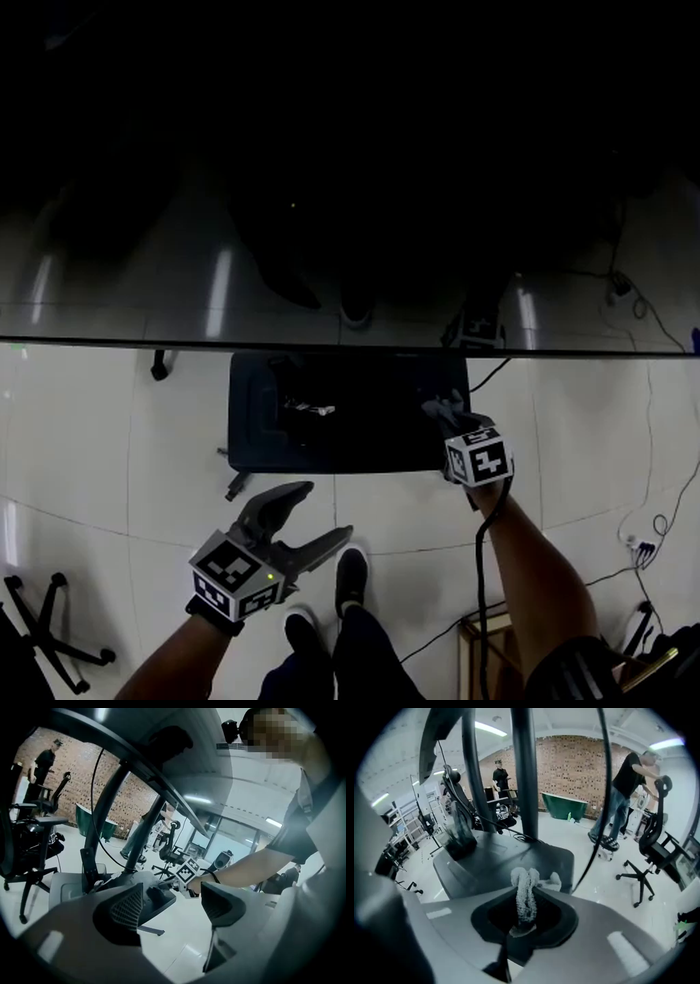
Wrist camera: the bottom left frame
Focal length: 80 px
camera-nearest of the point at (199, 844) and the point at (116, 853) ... the point at (116, 853)
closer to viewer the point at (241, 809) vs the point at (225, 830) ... the point at (241, 809)
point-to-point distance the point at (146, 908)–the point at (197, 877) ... 0.22 m
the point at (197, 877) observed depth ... 0.29 m
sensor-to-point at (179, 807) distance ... 0.31 m
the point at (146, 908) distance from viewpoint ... 0.24 m
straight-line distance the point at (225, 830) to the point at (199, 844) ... 1.25 m
